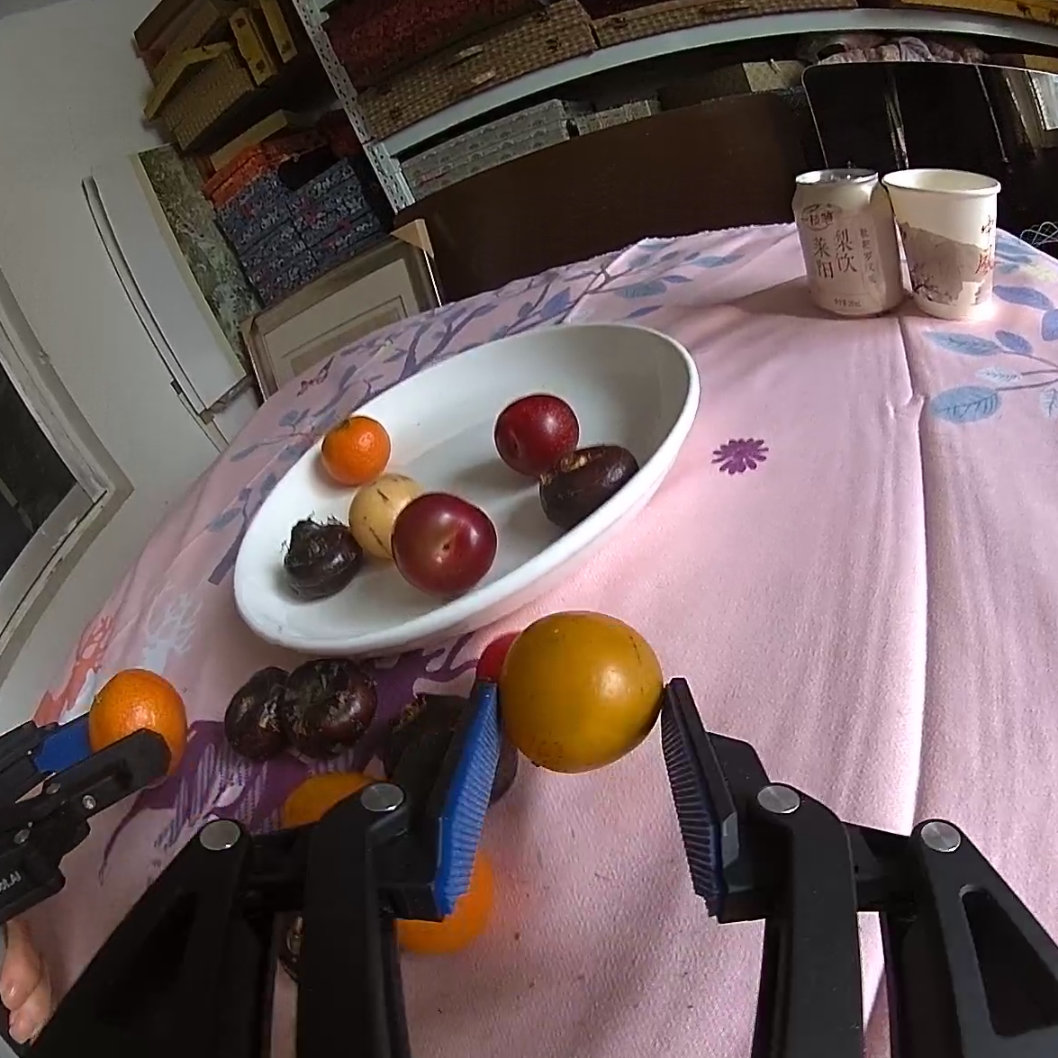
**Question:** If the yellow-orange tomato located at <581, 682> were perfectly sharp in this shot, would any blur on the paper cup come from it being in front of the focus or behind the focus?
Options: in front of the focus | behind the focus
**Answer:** behind the focus

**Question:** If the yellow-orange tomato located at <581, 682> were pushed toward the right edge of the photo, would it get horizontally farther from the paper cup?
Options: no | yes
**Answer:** no

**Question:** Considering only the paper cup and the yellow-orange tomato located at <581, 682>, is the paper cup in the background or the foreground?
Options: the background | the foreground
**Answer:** the background

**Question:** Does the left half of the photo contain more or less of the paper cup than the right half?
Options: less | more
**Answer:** less

